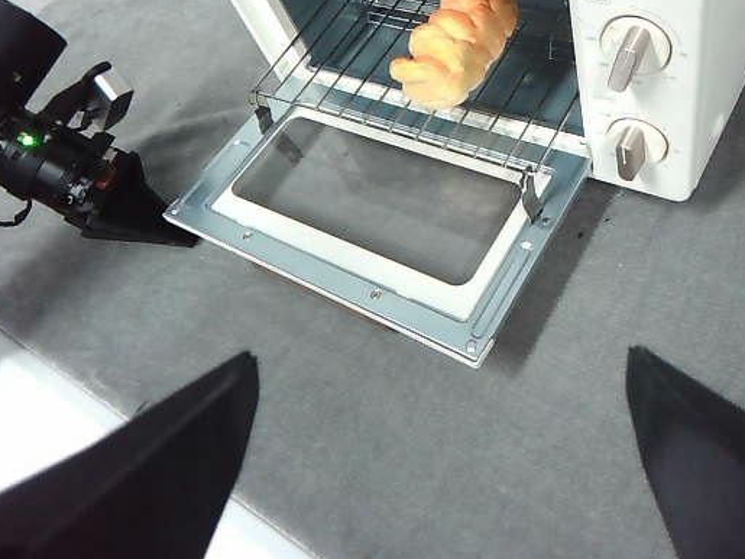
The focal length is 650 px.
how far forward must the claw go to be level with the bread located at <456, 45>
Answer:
I'd say 32.5 centimeters.
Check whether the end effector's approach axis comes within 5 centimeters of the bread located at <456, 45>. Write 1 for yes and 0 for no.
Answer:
1
